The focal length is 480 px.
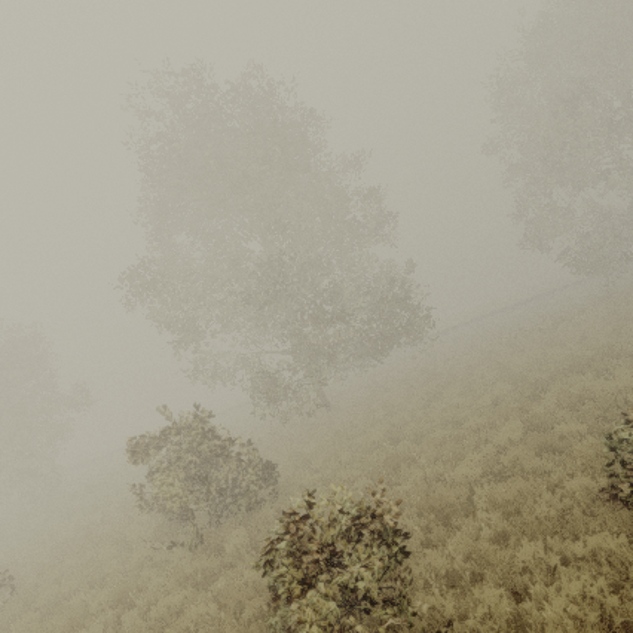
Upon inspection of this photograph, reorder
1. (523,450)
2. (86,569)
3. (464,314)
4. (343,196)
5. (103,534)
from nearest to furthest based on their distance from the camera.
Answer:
(523,450), (86,569), (103,534), (343,196), (464,314)

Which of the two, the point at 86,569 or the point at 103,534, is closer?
the point at 86,569

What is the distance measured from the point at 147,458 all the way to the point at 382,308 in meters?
13.5

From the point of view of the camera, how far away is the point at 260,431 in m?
24.8

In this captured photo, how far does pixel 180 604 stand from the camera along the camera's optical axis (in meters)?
8.26

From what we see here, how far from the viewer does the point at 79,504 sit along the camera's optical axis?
2282cm

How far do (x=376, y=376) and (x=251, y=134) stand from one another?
17.0 meters

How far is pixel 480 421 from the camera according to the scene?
12862 millimetres

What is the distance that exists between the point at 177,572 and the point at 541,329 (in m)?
20.8

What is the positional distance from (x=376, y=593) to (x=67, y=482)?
34.3 meters

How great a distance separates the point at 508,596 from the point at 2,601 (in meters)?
12.6

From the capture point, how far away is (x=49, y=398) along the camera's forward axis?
108 feet

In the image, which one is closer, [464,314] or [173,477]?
[173,477]

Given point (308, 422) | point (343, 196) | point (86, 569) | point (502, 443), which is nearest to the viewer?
point (502, 443)

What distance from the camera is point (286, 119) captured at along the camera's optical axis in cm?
2172

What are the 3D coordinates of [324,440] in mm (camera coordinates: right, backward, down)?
(231, -17218, 4515)

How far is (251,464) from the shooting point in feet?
40.8

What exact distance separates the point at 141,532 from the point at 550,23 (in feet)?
101

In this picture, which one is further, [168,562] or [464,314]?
[464,314]

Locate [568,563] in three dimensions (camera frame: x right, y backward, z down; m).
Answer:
(3.31, -6.47, 3.29)
